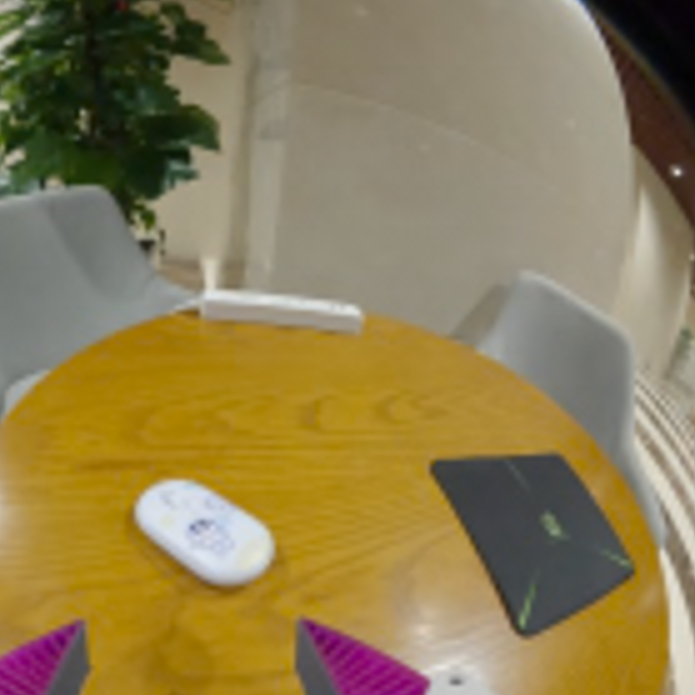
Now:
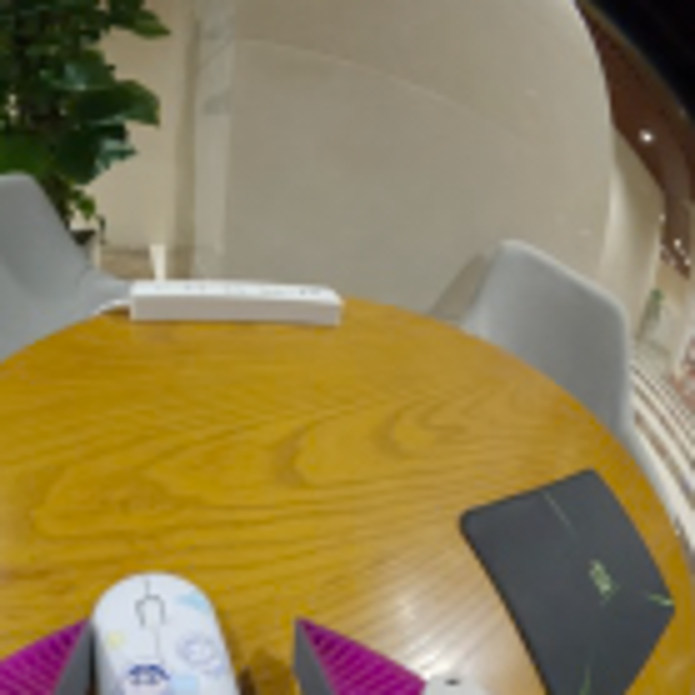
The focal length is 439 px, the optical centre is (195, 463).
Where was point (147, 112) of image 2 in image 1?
[209, 137]
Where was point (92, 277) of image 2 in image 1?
[157, 283]
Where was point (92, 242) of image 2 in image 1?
[152, 251]
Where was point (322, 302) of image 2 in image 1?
[347, 315]
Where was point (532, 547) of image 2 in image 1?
[489, 492]
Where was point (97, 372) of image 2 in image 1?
[178, 352]
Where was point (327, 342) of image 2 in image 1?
[349, 345]
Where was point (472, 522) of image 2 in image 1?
[441, 469]
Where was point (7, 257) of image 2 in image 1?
[83, 260]
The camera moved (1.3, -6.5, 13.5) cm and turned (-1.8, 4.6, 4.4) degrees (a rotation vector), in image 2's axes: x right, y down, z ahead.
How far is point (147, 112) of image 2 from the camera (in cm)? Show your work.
Same point in image 1: (209, 137)
Lens distortion: too large to triangulate
Estimated depth ≈ 89.9 cm
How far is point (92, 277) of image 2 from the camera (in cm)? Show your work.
Same point in image 1: (157, 283)
Lens distortion: too large to triangulate
Estimated depth ≈ 91.4 cm
